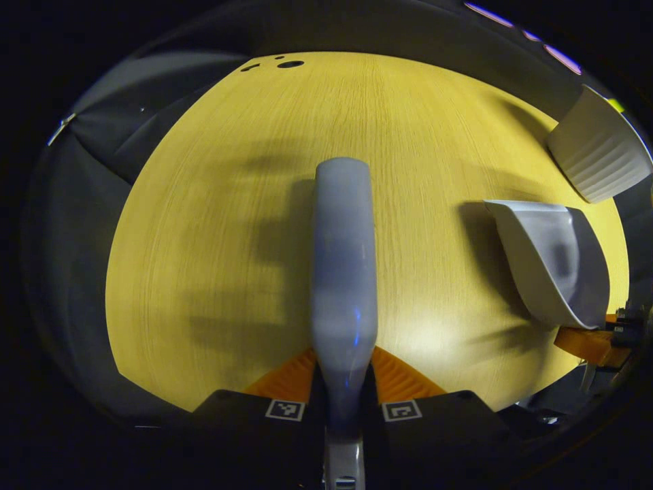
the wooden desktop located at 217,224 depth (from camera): 17cm
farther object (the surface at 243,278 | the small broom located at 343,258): the surface at 243,278
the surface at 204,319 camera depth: 15cm
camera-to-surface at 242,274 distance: 16cm
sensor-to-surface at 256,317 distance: 15cm
